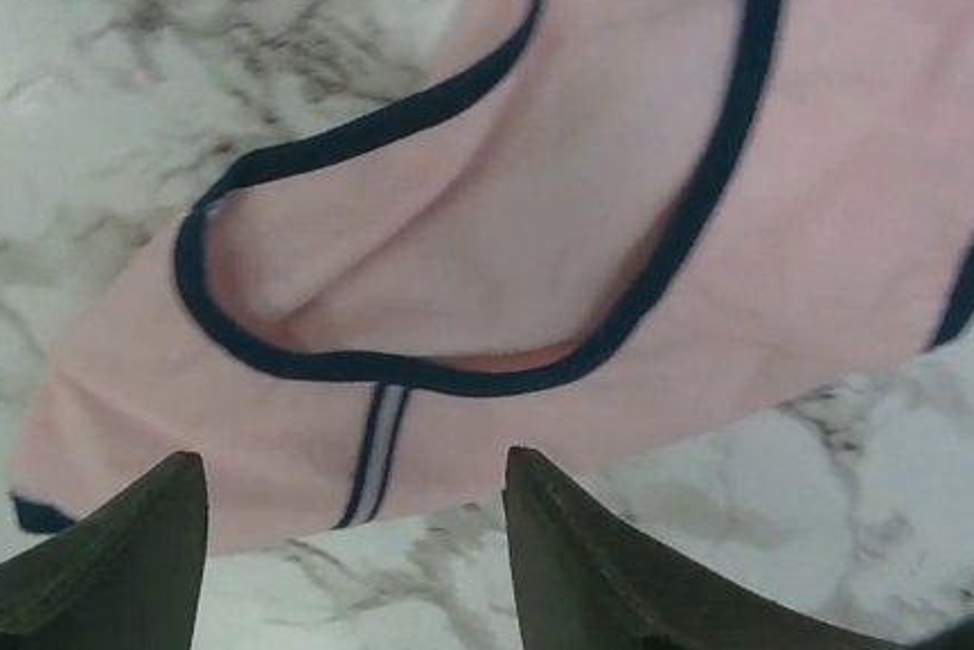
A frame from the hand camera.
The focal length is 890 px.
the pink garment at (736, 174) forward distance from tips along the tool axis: 7.5 centimetres
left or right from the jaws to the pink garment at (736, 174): Right
